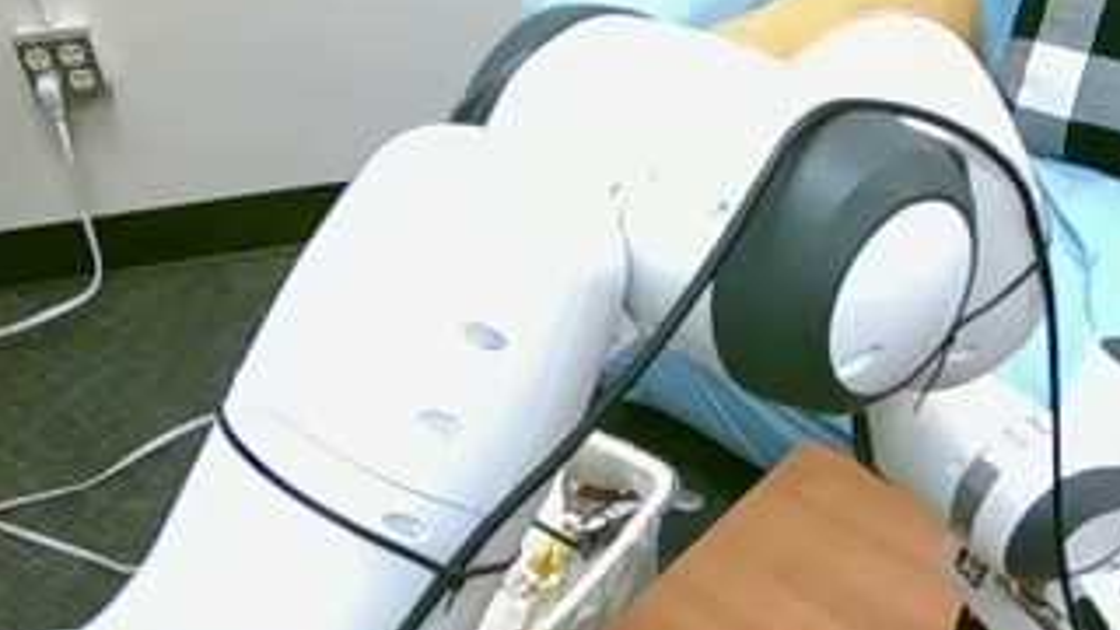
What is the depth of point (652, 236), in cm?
46.0
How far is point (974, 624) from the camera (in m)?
1.03
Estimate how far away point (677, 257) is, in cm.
45.5
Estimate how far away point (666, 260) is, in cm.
45.9
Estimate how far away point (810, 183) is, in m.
0.43
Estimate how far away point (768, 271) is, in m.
0.43
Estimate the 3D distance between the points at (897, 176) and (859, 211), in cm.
1.9
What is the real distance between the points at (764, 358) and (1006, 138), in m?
0.17
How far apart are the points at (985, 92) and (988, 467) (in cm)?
30.7
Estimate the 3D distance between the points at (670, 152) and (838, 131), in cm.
5.7
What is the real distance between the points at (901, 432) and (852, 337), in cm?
40.7
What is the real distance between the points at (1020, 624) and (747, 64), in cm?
59.0
